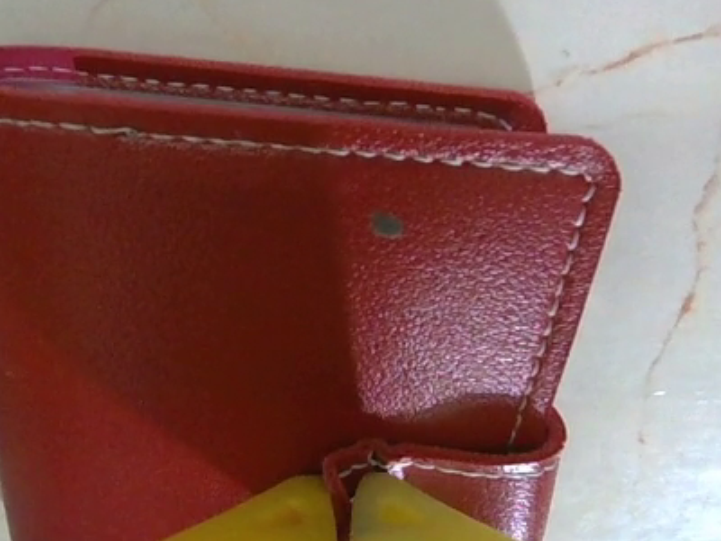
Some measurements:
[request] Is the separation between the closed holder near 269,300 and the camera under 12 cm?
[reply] yes
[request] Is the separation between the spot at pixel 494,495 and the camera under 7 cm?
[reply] no
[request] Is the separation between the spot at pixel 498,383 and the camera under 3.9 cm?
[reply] no
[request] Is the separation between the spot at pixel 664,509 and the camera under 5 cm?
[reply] no
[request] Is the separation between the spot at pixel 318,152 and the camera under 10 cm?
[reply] yes
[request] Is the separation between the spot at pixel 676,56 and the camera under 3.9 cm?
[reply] no
